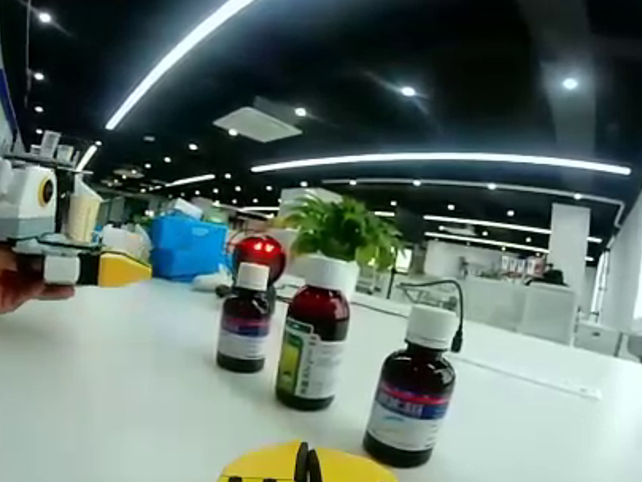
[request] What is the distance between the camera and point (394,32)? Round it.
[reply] 244 centimeters.
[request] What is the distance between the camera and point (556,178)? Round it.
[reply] 390 centimeters.
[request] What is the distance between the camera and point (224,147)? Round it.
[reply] 548 centimeters.
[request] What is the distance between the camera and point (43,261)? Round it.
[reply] 21 centimeters.
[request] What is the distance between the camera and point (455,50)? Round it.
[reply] 243 centimeters.
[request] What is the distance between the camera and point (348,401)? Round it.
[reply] 27 centimeters.
